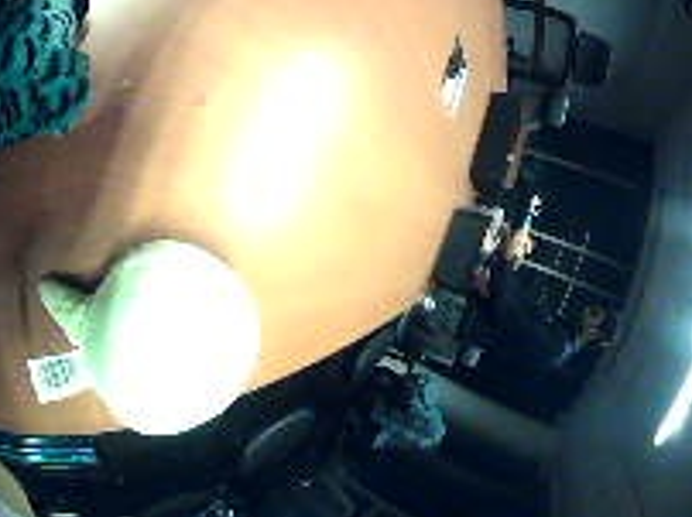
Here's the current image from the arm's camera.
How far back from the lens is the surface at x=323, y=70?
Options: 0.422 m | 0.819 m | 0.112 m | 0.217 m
0.217 m

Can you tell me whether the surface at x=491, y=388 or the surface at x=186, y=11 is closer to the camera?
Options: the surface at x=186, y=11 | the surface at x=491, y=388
the surface at x=186, y=11

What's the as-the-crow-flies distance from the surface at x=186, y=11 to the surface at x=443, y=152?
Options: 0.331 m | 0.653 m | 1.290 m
0.653 m

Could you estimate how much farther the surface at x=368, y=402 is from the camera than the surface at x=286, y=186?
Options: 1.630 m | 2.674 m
1.630 m

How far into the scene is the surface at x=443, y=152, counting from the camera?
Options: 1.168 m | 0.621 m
0.621 m

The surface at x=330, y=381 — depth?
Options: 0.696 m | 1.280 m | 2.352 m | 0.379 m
2.352 m

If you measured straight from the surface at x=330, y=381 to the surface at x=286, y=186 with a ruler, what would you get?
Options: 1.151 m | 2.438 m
2.438 m

